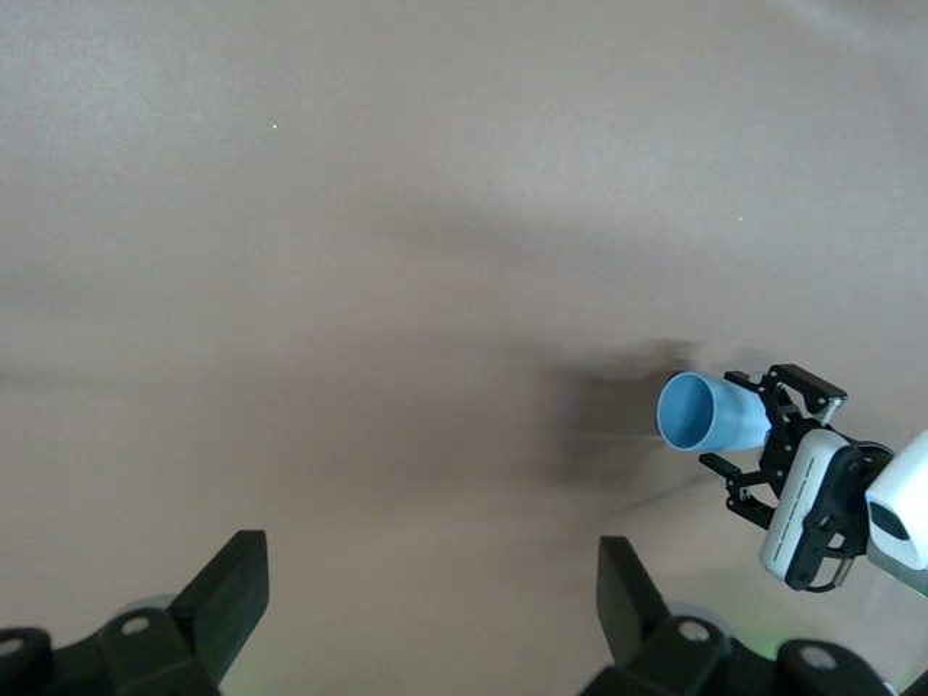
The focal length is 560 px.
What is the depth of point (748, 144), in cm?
52.8
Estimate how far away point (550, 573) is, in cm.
63.2
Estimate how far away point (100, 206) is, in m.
0.396
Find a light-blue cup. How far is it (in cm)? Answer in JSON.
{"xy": [706, 413], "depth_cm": 53.5}
